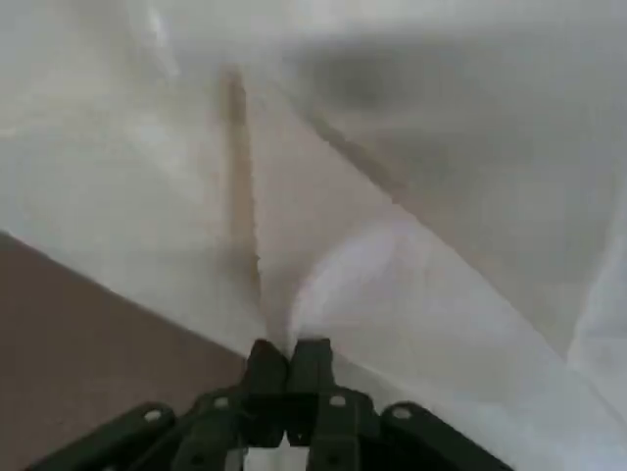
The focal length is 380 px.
The camera is separated from pixel (508, 153) by 0.193 m.
Seen from the camera, pixel (140, 46) lies at a depth of 0.183 m.
From the viewpoint of this photo, pixel (601, 370) is 0.249 m away.
Of pixel (221, 26) and pixel (530, 293), the shallower in depth is pixel (221, 26).
Pixel (592, 38) is at a depth of 0.165 m.
The depth of pixel (486, 168) is 0.197 m.
The distance of pixel (601, 370) from pixel (592, 38) is about 0.205 m.
